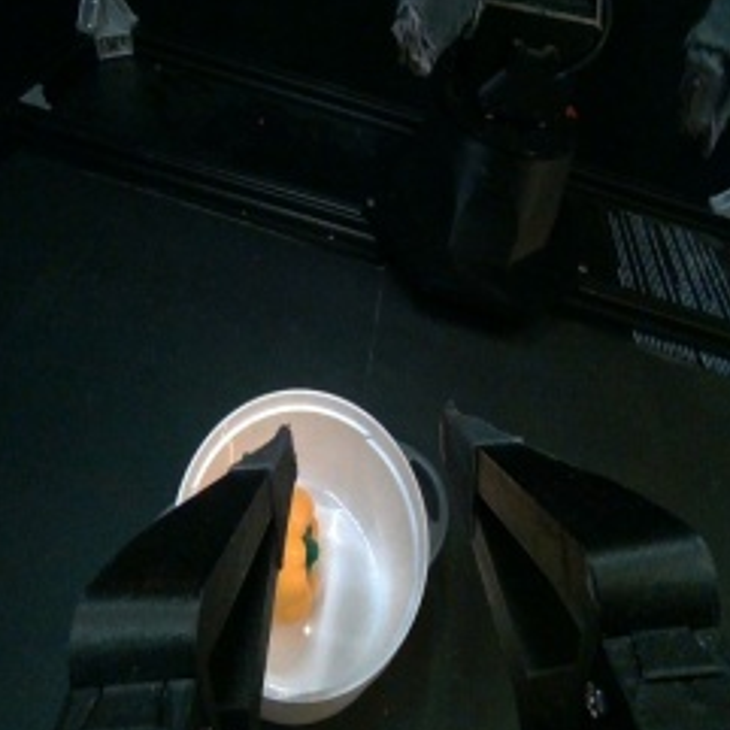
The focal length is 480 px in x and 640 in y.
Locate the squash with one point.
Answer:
(298,546)

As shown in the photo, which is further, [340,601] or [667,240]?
[667,240]

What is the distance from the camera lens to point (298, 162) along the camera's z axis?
0.495m

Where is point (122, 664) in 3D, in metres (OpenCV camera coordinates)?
(-0.035, 0.033, 0.068)

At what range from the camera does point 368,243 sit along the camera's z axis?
43.1 centimetres

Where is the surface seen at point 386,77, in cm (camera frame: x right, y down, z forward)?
(2.6, -26.2, 57.4)

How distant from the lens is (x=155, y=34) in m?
0.581

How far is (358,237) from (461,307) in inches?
4.11

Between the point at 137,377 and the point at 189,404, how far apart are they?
4.1 cm

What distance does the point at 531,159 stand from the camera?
0.364 metres

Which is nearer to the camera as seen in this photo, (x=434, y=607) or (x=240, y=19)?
(x=434, y=607)

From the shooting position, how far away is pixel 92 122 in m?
0.474

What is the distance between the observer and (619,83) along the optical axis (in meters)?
0.536

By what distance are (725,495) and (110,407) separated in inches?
17.56

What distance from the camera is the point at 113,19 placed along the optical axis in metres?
0.569

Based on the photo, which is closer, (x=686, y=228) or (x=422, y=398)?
(x=422, y=398)

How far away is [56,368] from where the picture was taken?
321mm

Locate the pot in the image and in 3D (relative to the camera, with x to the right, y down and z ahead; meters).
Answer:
[386, 461], at (0.011, 0.038, 0.248)

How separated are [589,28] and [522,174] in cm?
8.8
